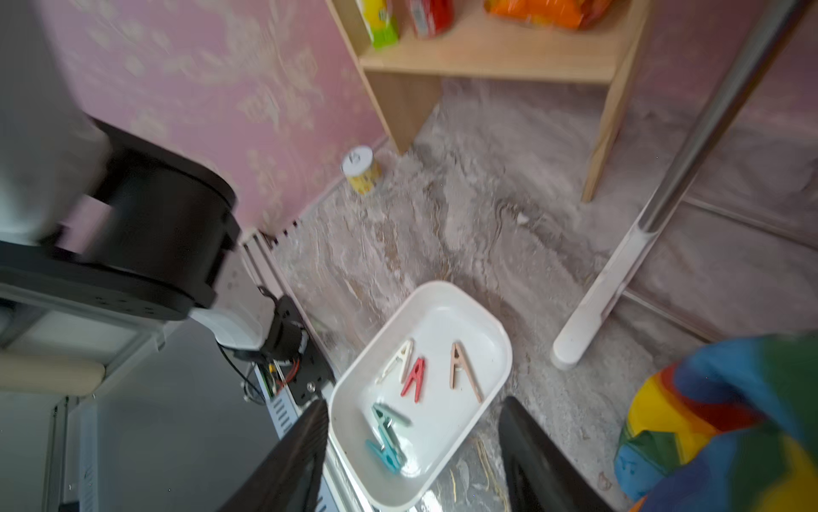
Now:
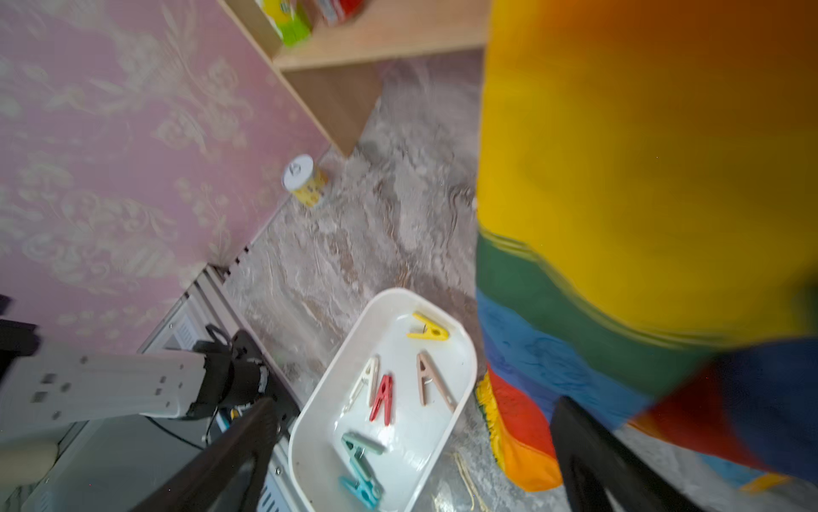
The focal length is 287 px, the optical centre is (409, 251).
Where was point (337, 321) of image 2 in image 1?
[377, 302]
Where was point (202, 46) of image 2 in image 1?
[294, 35]
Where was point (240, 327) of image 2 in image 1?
[284, 292]
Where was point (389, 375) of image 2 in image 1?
[422, 359]
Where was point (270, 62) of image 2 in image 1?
[356, 60]
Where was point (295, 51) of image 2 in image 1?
[382, 54]
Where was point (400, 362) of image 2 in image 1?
[435, 349]
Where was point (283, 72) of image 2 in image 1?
[365, 70]
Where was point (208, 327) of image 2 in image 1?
[260, 287]
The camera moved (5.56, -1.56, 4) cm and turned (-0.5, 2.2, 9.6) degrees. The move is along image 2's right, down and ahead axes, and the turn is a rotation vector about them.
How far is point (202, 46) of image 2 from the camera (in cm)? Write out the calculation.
Same point in image 1: (294, 35)
Lens distortion: small, but non-square pixels can throw off triangulation
Estimated depth ≈ 49.0 cm
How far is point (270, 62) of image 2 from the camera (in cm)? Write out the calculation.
Same point in image 1: (356, 60)
Lens distortion: small, but non-square pixels can throw off triangulation
Estimated depth ≈ 44.1 cm
